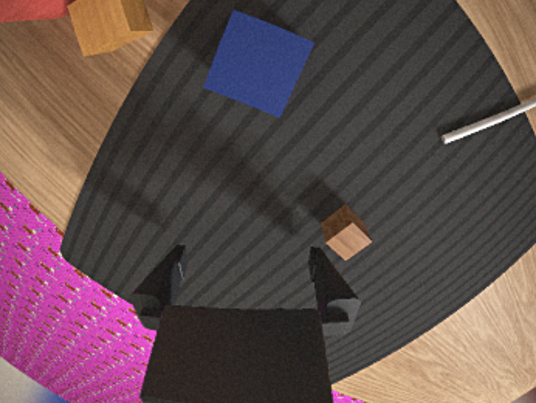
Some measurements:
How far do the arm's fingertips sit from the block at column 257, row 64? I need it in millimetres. ~111 millimetres.
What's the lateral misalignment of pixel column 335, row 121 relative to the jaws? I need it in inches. 1.9 inches right.
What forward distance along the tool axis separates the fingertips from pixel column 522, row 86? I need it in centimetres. ~1.3 centimetres.
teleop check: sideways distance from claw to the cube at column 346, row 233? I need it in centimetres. 5.5 centimetres right.
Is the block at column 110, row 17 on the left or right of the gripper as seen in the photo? Left.
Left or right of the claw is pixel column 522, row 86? Right.
